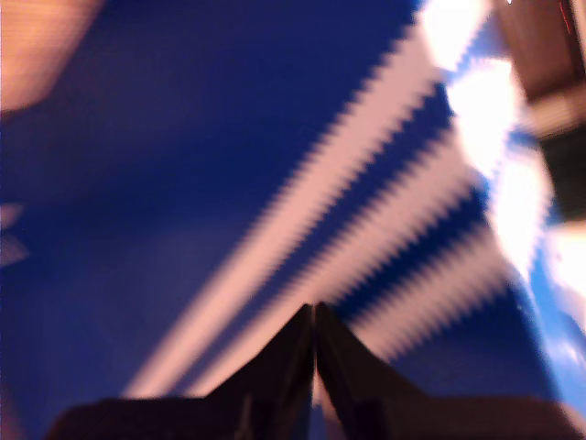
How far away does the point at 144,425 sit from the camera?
54 millimetres

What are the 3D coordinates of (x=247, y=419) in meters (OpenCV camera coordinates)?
(-0.007, 0.025, 0.055)

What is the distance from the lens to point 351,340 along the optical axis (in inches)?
4.05

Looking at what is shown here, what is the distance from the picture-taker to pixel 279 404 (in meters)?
0.077

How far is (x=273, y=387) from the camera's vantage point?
0.083m

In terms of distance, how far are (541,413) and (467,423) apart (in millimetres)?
10

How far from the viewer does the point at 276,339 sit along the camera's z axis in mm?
105

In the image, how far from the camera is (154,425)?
0.177 ft

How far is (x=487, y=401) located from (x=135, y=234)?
15.2cm

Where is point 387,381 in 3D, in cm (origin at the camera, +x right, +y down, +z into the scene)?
(1.7, 3.1, 8.4)

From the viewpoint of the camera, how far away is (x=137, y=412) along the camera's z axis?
0.056m

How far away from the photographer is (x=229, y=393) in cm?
8.1

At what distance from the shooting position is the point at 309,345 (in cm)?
11.1

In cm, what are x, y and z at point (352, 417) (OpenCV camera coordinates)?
(0.9, 3.5, 7.7)
